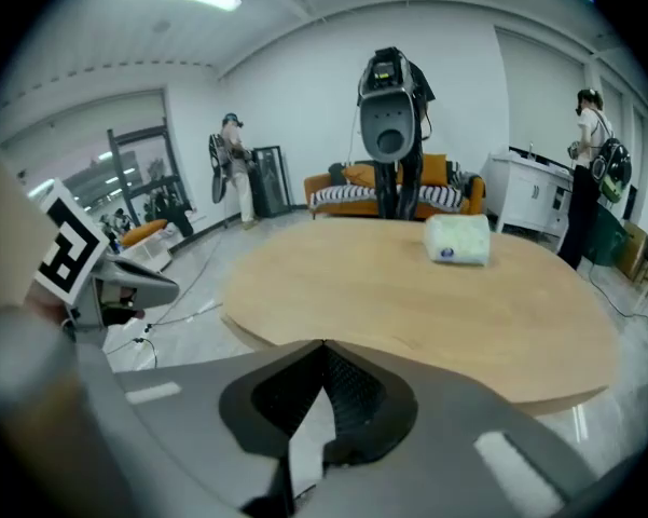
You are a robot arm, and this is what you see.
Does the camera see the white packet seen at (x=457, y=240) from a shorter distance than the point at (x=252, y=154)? Yes
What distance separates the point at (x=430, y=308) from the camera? Around 22.2 cm
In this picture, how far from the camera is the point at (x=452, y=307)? Around 21.4 cm
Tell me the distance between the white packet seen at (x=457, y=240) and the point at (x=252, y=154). Around 265.4 cm
